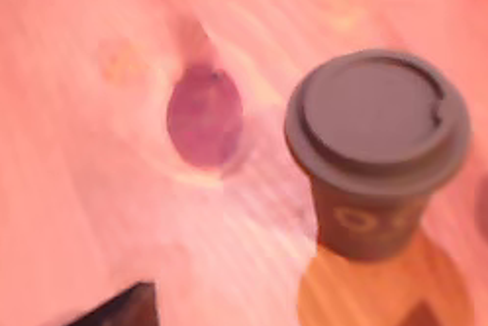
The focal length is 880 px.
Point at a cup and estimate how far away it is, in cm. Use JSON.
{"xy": [377, 124], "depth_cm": 16.7}
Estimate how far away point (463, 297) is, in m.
0.191
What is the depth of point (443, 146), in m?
0.165
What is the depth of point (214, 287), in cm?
18.9
